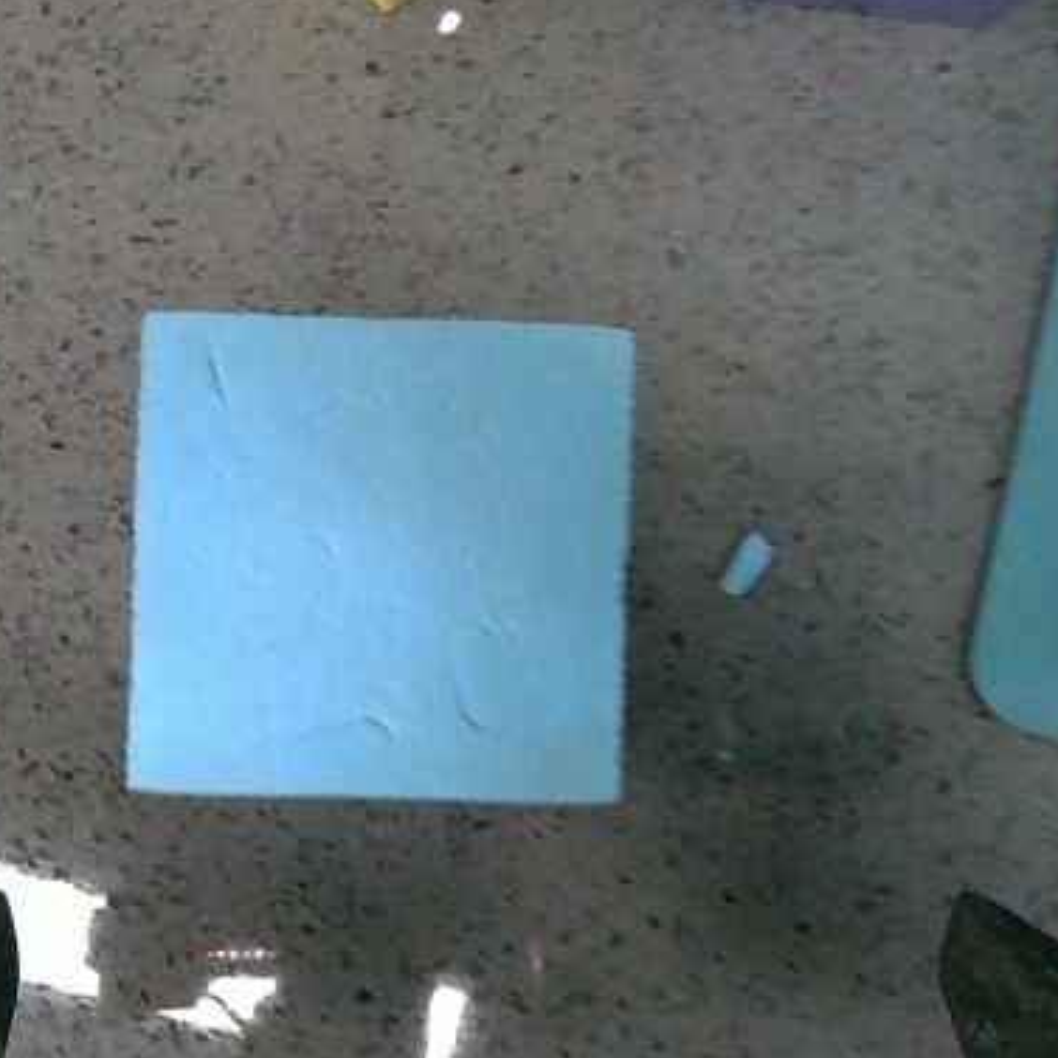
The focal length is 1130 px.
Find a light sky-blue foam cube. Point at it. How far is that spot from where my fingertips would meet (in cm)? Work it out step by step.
Where the fingertips would meet: at (455, 924), depth ≈ 10.0 cm
Light sky-blue foam cube: at (381, 505), depth ≈ 13.3 cm
Forward = object depth - fingertip depth = 13.3 - 10.0 = 3.3 cm
Right of the fingertips ≈ -0.6 cm
Down from the fingertips ≈ -4.2 cm
Straight-line distance = √(forward² + right² + down²) = √(3.3² + (-0.6)² + (-4.2)²) = 5.4 cm
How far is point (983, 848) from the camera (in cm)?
19.0
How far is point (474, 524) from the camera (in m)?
0.13
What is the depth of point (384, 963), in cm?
18.6
